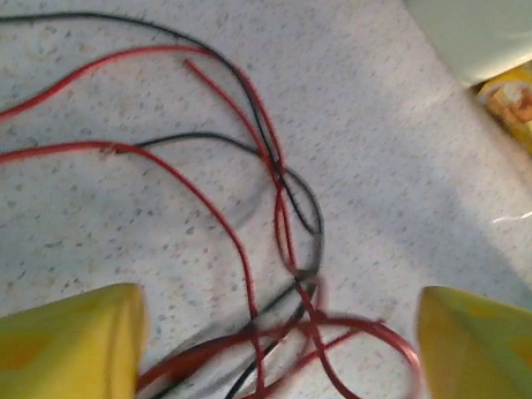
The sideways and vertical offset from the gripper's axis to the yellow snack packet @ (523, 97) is 23.3 cm to the right and 8.1 cm down.
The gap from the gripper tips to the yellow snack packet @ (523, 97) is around 42.1 cm.
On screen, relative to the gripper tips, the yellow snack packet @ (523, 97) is higher.
